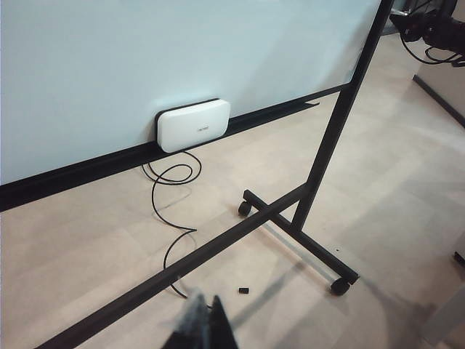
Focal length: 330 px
tool-frame move to the whiteboard at [91, 67] ... 157 millimeters left, then 6 millimeters up, then 312 millimeters forward
